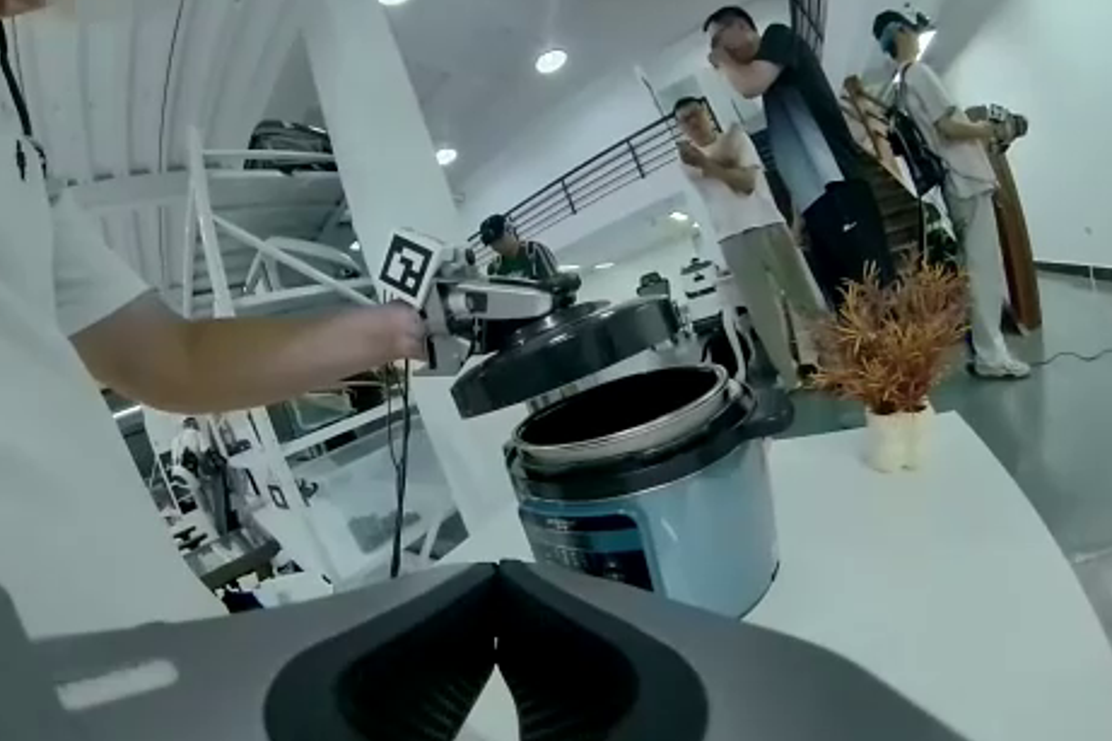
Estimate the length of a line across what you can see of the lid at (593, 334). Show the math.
Physical size ≈ 19.7 cm
Edge pixels: (451, 393), (670, 303)
Size in pixels = √((670 − 451)² + (393 − 303)²) = 237 px
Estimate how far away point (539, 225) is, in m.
6.624
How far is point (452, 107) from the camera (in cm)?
582.8
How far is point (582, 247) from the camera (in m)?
6.571
